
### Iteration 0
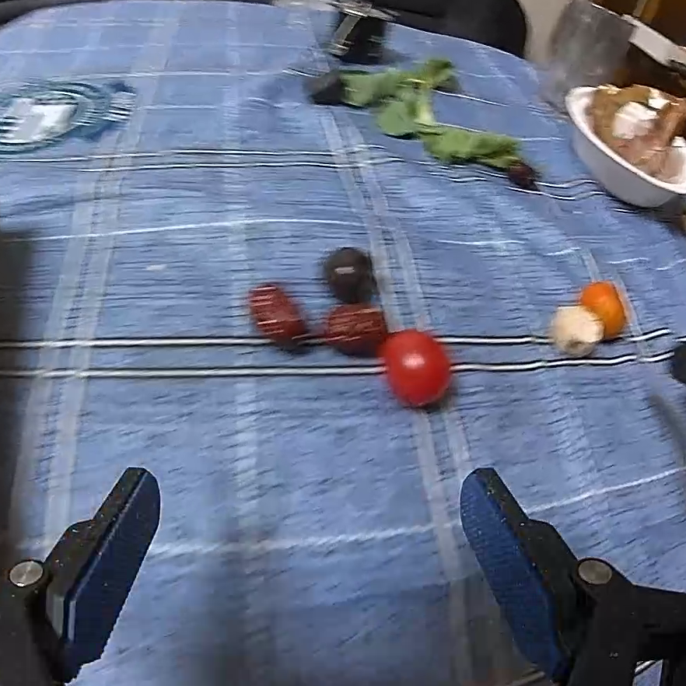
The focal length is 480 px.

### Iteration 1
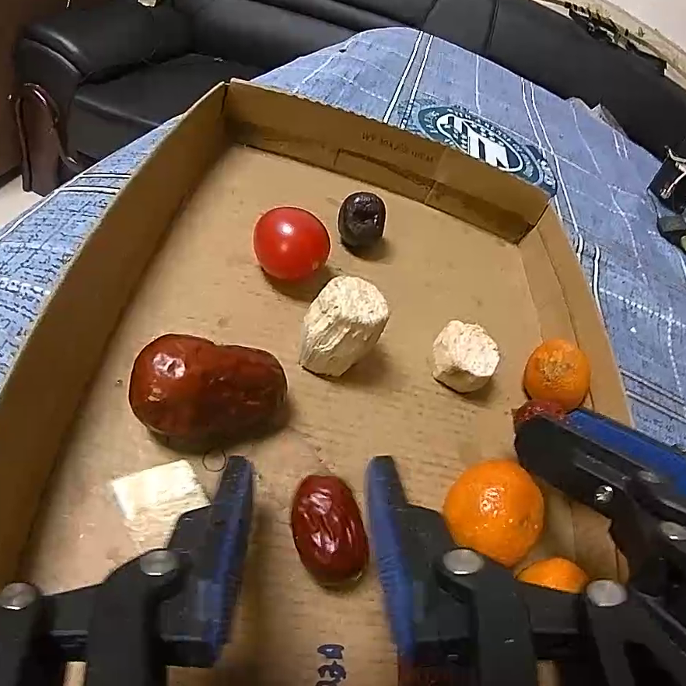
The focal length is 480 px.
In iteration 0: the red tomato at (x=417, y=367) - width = 0.027 m
